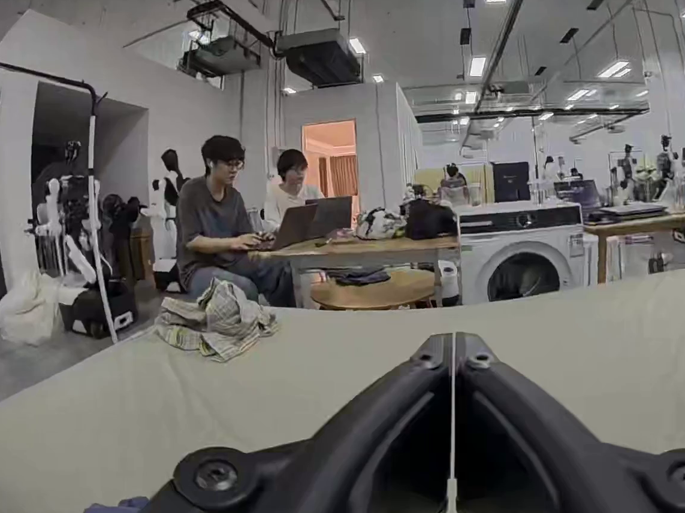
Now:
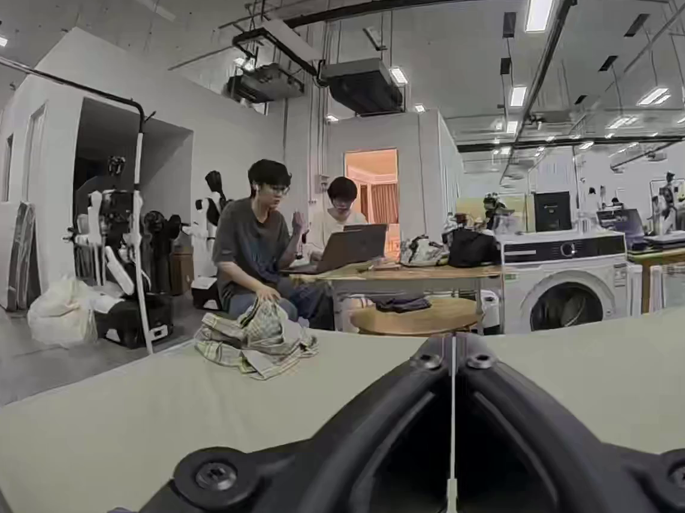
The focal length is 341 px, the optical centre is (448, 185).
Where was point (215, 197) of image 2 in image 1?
[172, 177]
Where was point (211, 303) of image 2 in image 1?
[173, 286]
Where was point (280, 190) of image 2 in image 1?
[235, 165]
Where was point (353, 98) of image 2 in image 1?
[310, 69]
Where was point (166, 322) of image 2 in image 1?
[131, 309]
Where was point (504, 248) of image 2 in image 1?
[460, 219]
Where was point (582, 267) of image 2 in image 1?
[538, 238]
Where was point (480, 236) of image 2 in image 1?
[438, 207]
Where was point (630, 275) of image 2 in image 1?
[586, 245]
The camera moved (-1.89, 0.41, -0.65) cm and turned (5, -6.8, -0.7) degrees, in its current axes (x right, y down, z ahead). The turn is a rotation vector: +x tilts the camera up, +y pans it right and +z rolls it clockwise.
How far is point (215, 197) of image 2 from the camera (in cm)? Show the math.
Same point in image 1: (172, 177)
Lens distortion: too large to triangulate
Depth ≈ 333.7 cm
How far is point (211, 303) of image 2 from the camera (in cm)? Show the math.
Same point in image 1: (173, 286)
Lens distortion: too large to triangulate
Depth ≈ 302.0 cm
